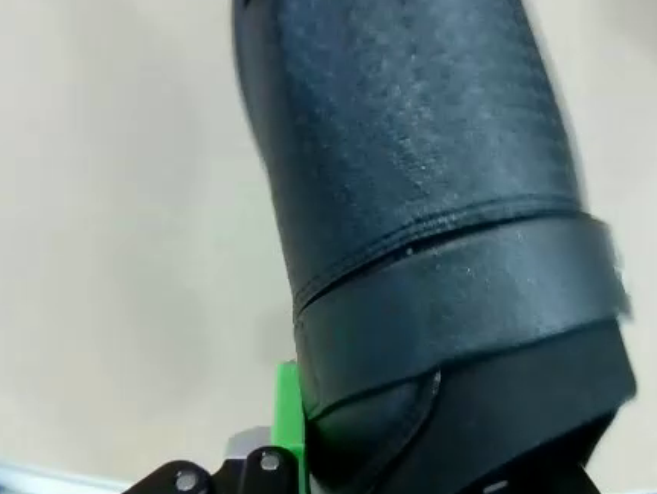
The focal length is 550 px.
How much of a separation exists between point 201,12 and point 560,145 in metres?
0.242

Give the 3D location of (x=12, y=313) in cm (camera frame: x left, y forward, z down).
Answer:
(19.5, 30.1, 4.2)

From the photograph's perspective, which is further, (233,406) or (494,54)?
(233,406)

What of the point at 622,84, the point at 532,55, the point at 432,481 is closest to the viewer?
the point at 432,481

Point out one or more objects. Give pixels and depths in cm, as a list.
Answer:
- held shoe [415, 170]: 9.7 cm

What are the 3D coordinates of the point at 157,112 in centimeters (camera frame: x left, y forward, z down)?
(9.5, 29.0, -7.5)

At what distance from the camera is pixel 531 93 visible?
0.337 ft

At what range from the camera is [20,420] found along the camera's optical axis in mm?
309

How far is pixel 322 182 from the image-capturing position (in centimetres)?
10.6

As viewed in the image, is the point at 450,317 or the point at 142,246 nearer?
the point at 450,317

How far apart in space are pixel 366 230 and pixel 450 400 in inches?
1.31

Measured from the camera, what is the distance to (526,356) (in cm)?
8.7

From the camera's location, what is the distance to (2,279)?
29.9 cm

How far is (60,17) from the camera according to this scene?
0.283 m

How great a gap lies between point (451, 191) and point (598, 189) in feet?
0.805

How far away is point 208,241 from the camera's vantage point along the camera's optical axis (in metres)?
0.298

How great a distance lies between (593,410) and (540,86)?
0.065 metres

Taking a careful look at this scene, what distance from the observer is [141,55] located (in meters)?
0.286
